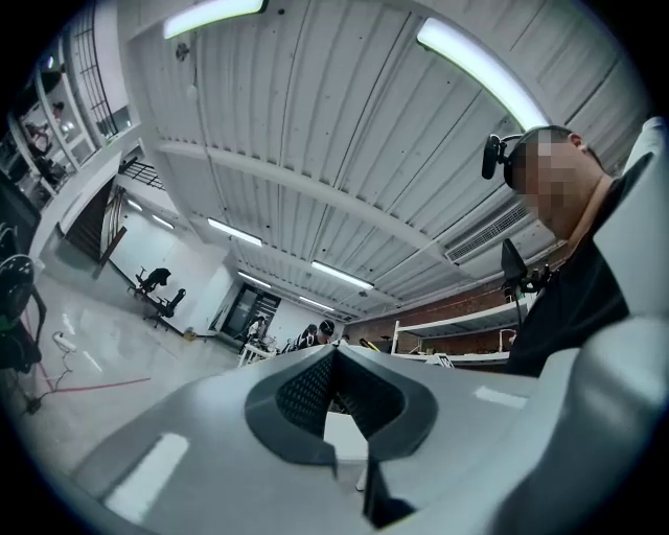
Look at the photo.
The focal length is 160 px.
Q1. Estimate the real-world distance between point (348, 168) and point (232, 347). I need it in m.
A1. Approximately 6.244 m

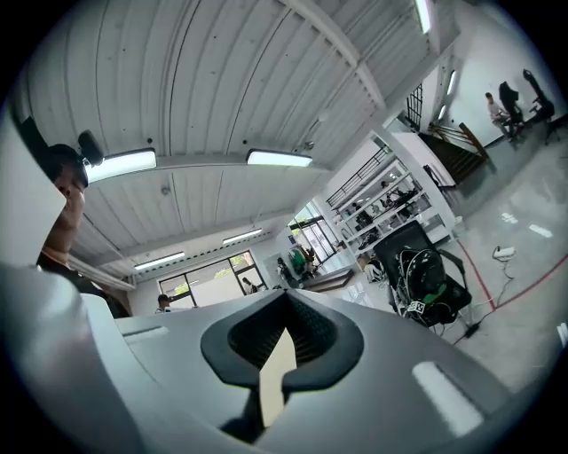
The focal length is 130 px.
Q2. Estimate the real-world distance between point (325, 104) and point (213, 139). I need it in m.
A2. Approximately 1.688 m

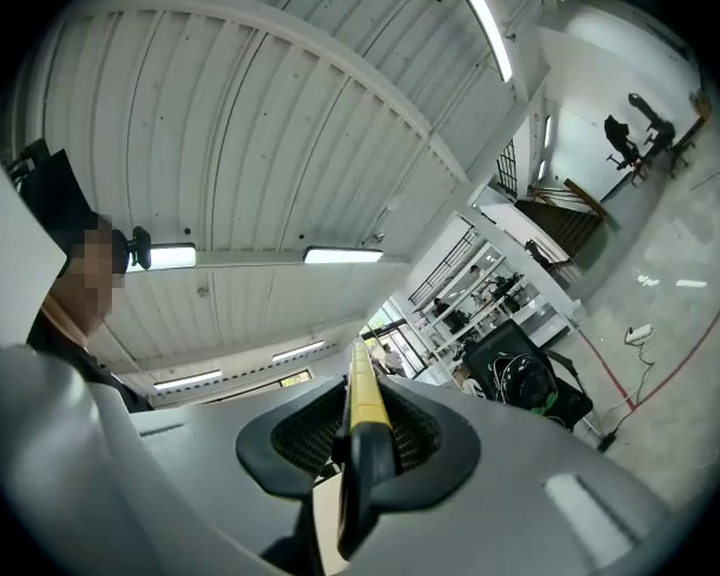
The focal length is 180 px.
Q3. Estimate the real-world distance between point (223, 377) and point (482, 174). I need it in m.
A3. Approximately 6.781 m

